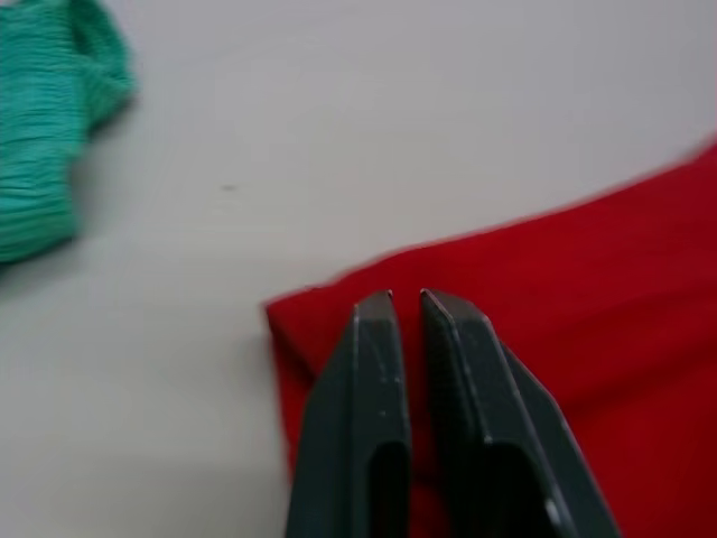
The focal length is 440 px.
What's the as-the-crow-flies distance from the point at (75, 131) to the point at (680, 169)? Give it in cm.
Approximately 19 centimetres.
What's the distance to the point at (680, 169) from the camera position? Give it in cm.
It's 13 centimetres away.
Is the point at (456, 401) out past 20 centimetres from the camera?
no
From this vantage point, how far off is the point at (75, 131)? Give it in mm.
About 134 millimetres.
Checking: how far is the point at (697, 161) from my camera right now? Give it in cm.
Approximately 14 centimetres.
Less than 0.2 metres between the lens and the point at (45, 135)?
yes
